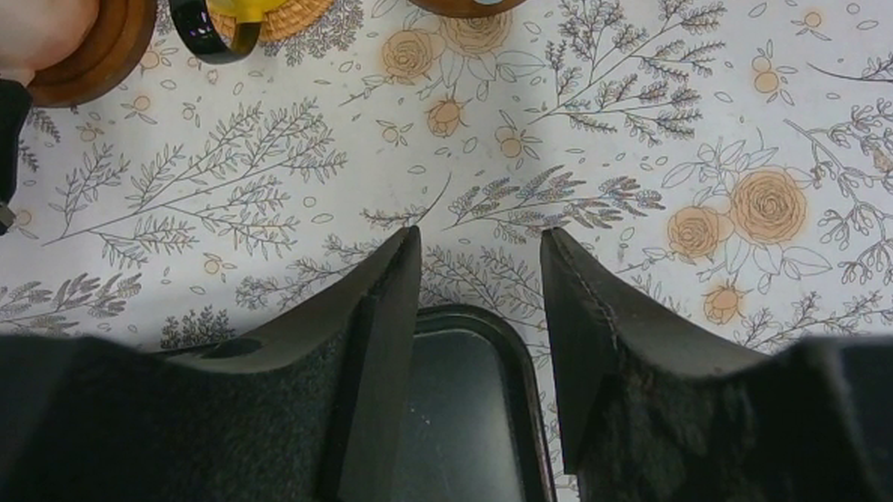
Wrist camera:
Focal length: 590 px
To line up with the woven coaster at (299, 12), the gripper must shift left.
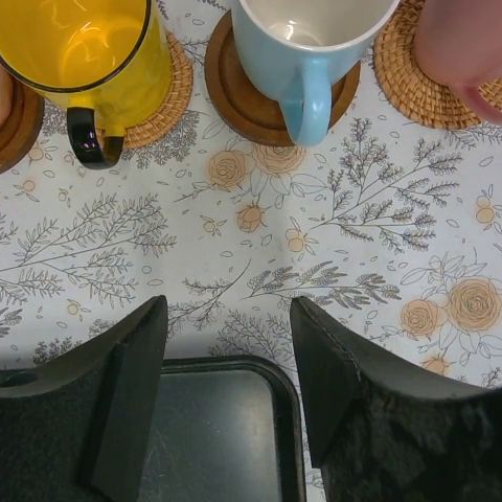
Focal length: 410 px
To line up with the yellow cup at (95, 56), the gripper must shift left.
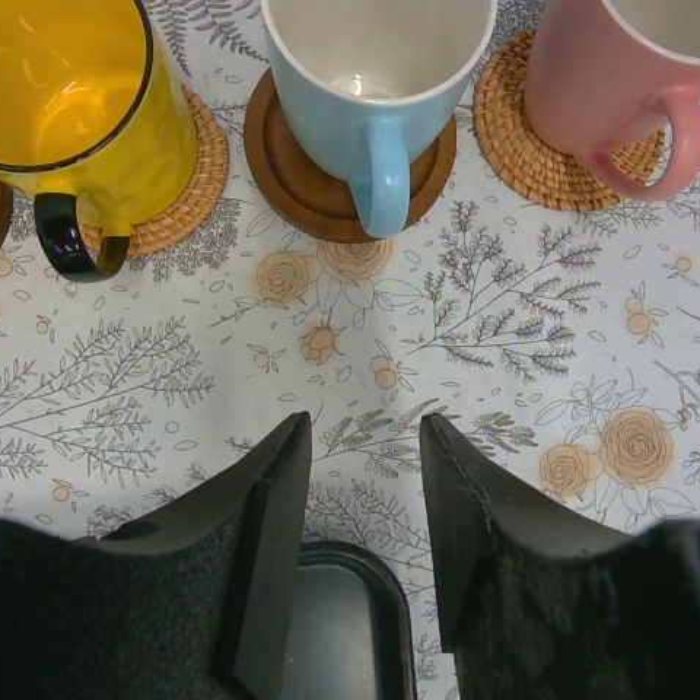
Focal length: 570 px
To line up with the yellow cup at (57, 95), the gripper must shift left.
